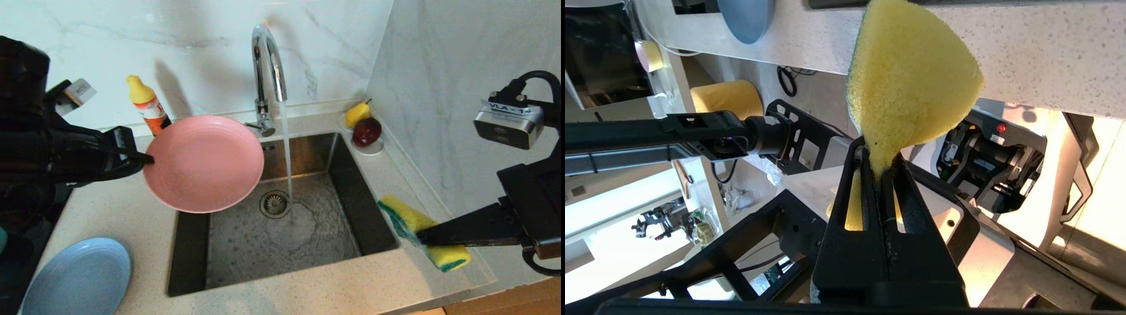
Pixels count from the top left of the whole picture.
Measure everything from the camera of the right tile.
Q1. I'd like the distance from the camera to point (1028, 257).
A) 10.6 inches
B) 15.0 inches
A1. B)

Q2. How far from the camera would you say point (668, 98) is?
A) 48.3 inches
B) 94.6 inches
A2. A)

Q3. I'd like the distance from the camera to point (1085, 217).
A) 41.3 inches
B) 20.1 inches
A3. A)

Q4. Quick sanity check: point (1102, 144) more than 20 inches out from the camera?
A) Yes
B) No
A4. A)

